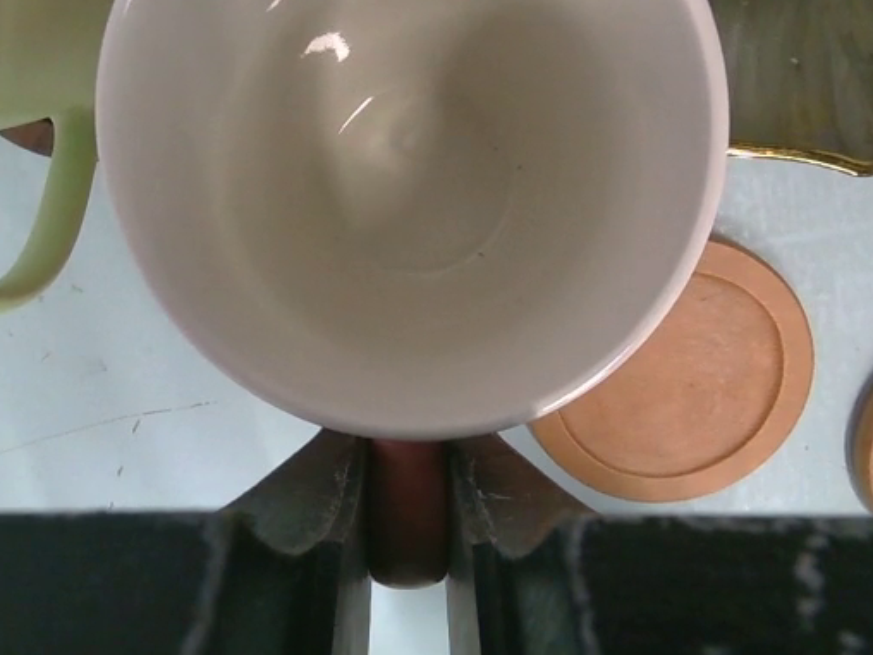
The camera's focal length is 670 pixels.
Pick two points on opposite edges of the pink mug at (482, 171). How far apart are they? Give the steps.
Actual size: about 8.1 cm
Endpoints: (105, 171), (722, 171)
Size in pixels = 722 - 105 = 617 px
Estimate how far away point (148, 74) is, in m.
0.090
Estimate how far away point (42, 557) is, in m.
0.033
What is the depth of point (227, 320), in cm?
9.7
